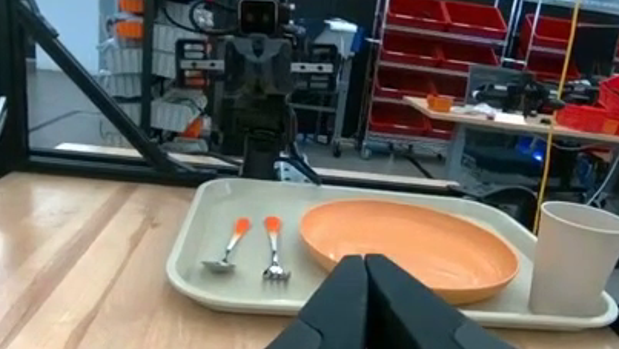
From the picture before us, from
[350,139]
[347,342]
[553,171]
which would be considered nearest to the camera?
[347,342]

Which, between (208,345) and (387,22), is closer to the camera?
(208,345)

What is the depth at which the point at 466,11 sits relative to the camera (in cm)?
402.8

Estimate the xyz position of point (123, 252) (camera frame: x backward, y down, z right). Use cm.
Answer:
(-51.4, 8.2, -19.3)

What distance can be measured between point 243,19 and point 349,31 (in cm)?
350.5

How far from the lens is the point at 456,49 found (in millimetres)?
4083

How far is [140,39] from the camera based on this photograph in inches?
97.18

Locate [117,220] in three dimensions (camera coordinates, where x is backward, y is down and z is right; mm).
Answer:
(-589, 55, -229)

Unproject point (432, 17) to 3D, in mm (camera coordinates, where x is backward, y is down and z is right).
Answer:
(-4013, -1255, 985)

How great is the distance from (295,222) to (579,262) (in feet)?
1.082

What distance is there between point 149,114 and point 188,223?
7.250 ft

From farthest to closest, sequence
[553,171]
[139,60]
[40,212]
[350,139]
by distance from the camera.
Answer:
1. [350,139]
2. [553,171]
3. [139,60]
4. [40,212]

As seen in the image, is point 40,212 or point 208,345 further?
point 40,212

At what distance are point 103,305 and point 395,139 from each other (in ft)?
13.334

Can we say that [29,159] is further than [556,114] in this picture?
No

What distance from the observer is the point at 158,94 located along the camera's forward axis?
2653 mm

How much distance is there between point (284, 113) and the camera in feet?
2.352

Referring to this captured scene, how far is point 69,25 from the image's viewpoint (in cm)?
471.1

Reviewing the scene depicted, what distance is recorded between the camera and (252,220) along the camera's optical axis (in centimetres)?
63.1

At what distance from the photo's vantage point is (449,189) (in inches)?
32.25

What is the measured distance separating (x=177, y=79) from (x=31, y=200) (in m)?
0.243

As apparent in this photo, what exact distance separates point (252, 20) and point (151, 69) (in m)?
2.120

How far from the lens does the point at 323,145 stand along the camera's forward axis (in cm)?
435.2
